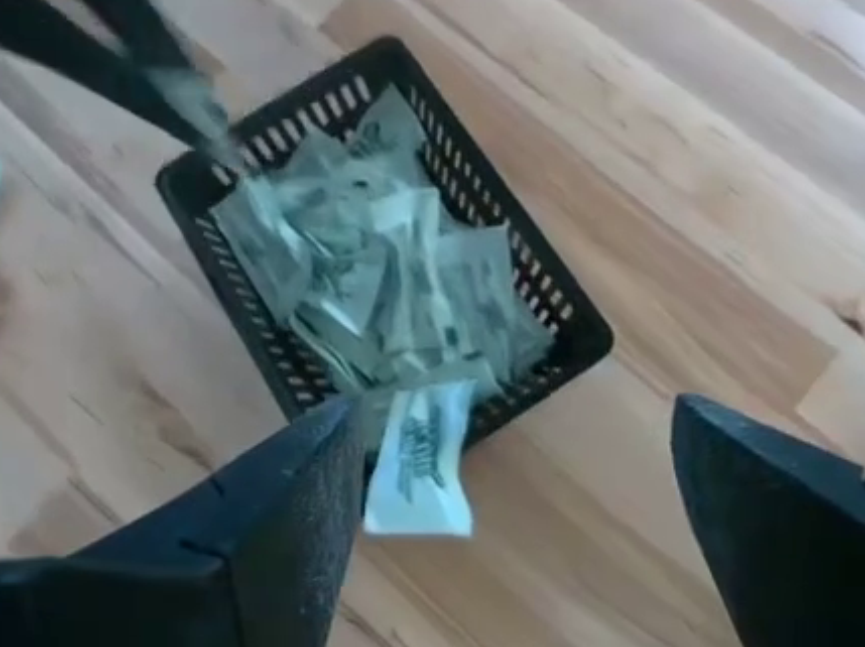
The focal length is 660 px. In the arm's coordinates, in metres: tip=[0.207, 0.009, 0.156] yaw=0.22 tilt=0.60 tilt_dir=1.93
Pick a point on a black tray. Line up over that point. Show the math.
Black tray: at (565, 325)
Going straight down, the gripper lands at: (529, 444)
Gap right in the image ≈ 0.014 m
Gap up in the image ≈ 0.043 m
Image right, in the arm's axes = (cos(yaw), sin(yaw)) = (cos(0.22), sin(0.22)) = (0.976, 0.218)
Image up, in the arm's axes = (-sin(yaw), cos(yaw)) = (-0.218, 0.976)
Move = gap right × image right + gap up × image up = 0.014 × (0.976, 0.218) + 0.043 × (-0.218, 0.976) = (0.004, 0.045) m
Target = tip + move = (0.207, 0.009) + (0.004, 0.045) = (0.211, 0.054) m
Length of the move = √(0.004² + 0.045²) = 0.045 m
Lined up before moving (within 0.02 m)? 0.045 ≥ 0.02, so no
